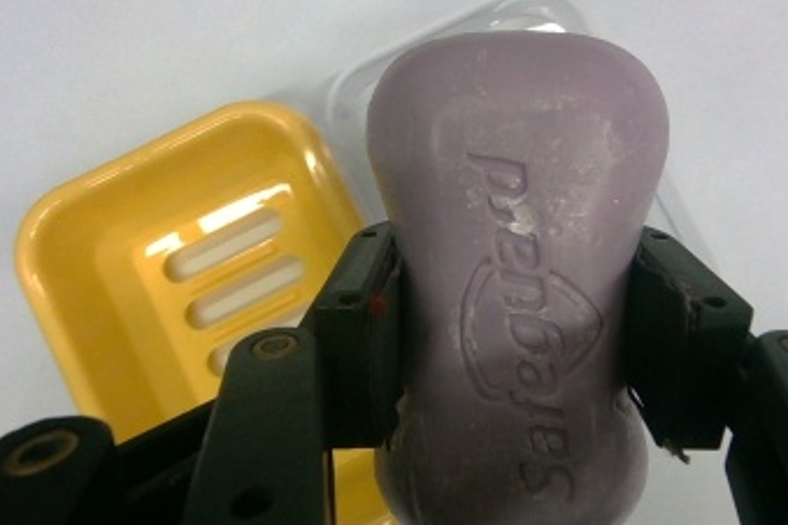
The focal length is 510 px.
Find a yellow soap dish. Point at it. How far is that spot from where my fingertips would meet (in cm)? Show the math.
Where the fingertips would meet: at (505, 280), depth ≈ 11.4 cm
Yellow soap dish: at (145, 282), depth ≈ 16.6 cm
Forward = object depth - fingertip depth = 16.6 - 11.4 = 5.2 cm
Right of the fingertips ≈ -11.5 cm
Down from the fingertips ≈ 0.4 cm
Distance = sqrt(forward^2 + right^2 + down^2) = sqrt(5.2^2 + (-11.5)^2 + 0.4^2) = 12.6 cm
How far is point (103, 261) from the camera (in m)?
0.159
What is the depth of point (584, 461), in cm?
7.0
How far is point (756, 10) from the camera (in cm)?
18.5
